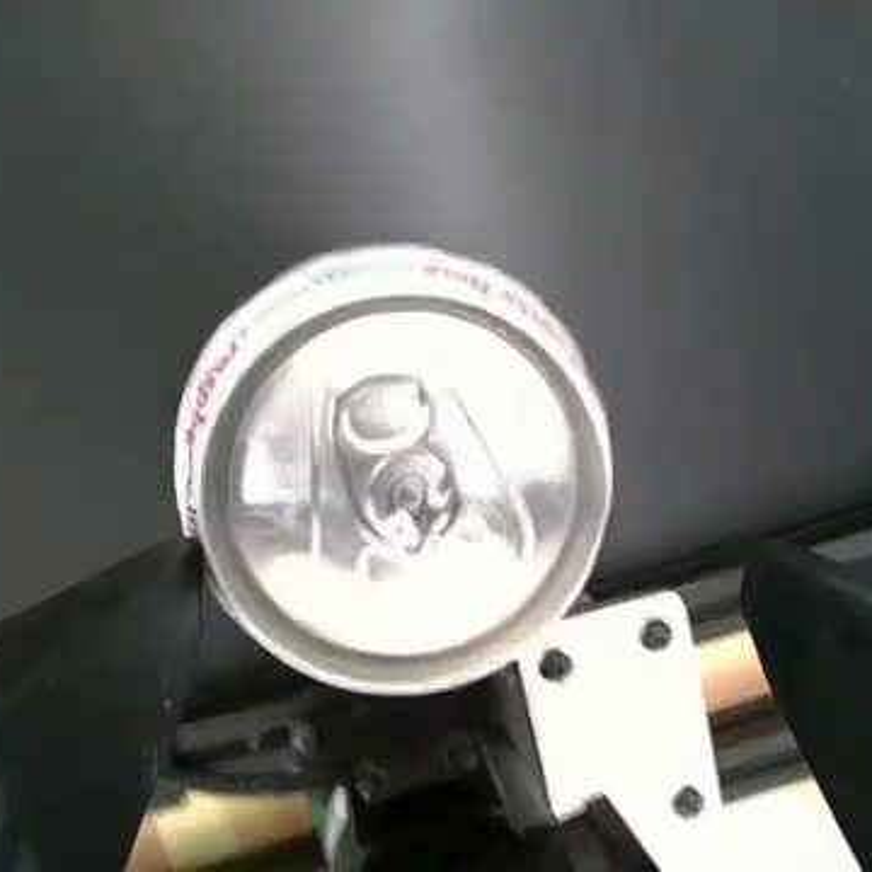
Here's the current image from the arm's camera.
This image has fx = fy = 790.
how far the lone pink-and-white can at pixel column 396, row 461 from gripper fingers 2.1 centimetres
